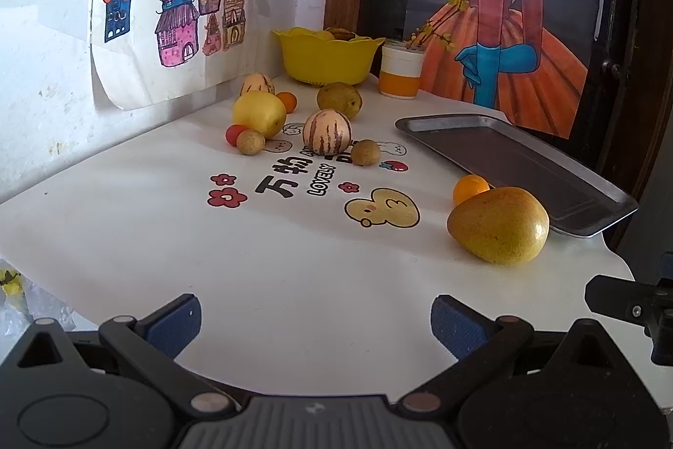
Before the grasp: does the striped melon at pixel (327,130) fit within a 34 mm grip aperture? True or false? -> false
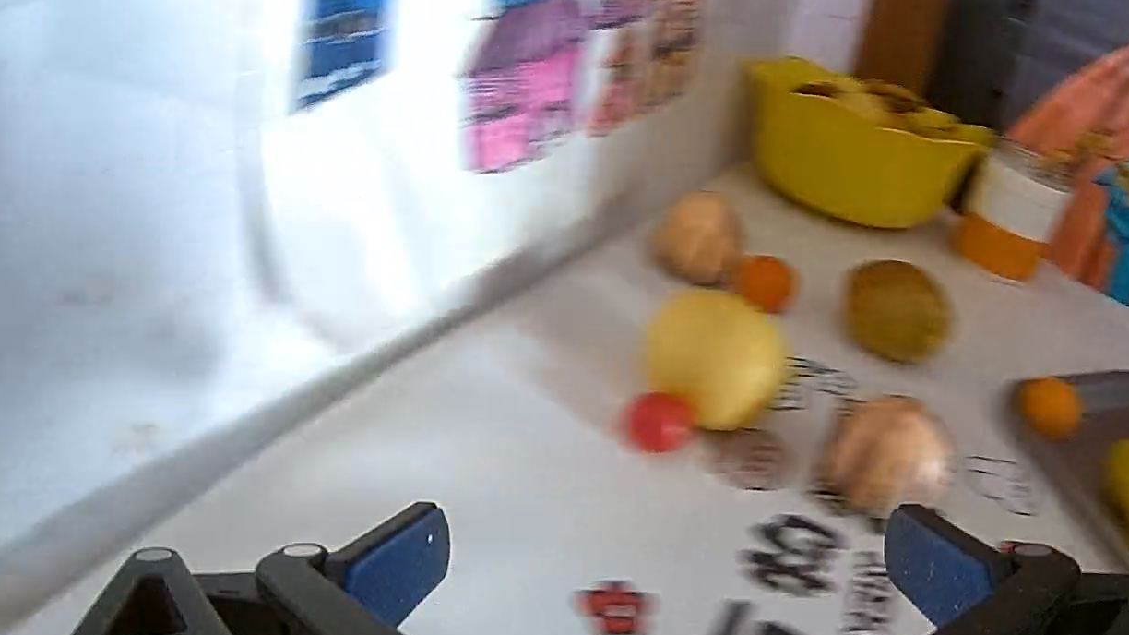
Before the grasp: does the lemon-yellow fruit at pixel (715,351) fit within a 30 mm grip aperture? True or false? -> false
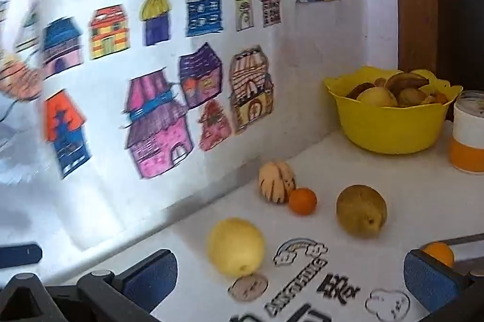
Before the grasp: does the small tan round fruit at pixel (360,208) fit within a 110 mm grip aperture? True or false? -> true
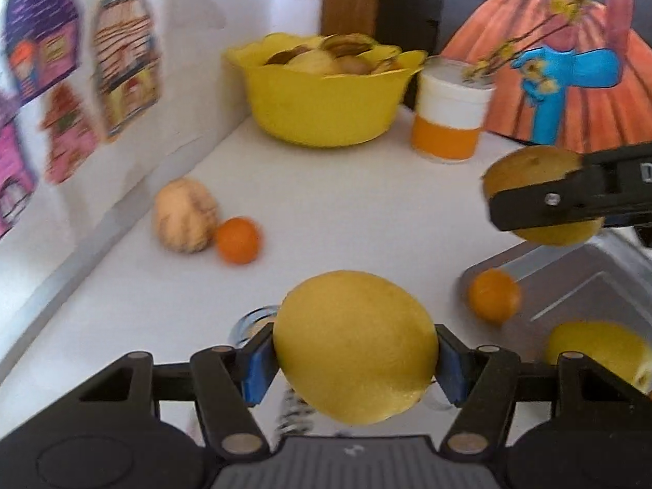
Before the grasp: does the small orange at pixel (237,235) fit within a 49 mm grip aperture? True or false? -> true
